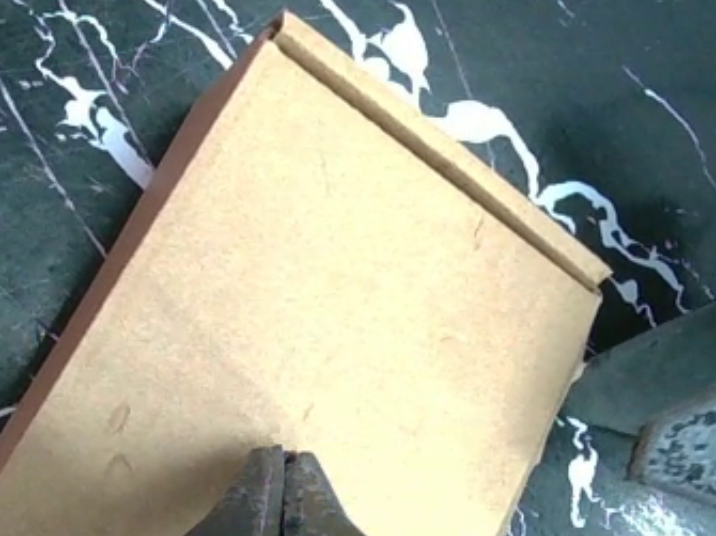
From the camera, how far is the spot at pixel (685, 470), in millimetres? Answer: 147 millimetres
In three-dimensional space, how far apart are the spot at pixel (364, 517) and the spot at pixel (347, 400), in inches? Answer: 0.9 inches
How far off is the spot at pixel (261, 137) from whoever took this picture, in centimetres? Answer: 15.6 centimetres
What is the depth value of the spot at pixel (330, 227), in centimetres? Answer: 15.9 centimetres
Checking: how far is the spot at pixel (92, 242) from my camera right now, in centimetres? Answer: 19.0 centimetres
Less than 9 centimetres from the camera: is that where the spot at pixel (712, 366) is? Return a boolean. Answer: false
